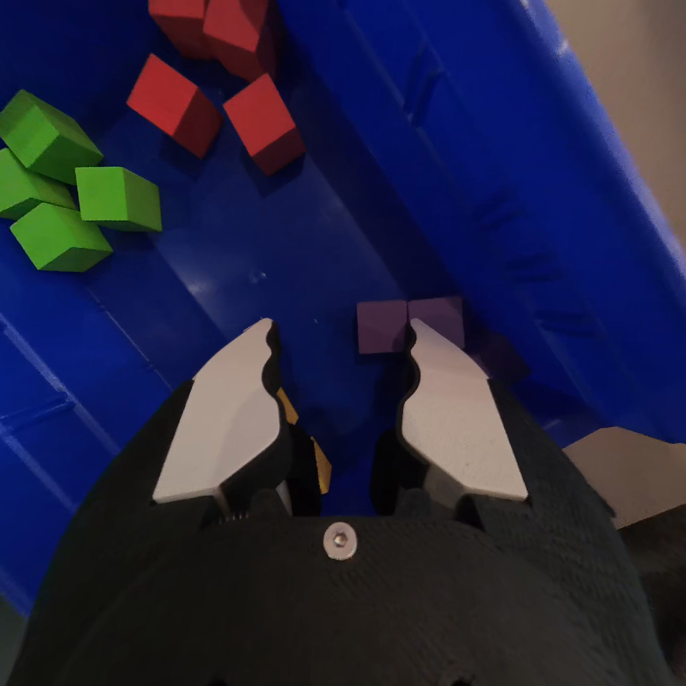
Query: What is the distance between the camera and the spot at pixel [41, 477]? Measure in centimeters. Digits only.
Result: 11.5
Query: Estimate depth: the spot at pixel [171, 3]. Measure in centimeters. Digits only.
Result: 12.4
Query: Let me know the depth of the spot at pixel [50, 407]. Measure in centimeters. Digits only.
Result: 13.0
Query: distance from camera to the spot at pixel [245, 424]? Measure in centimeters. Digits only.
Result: 7.6
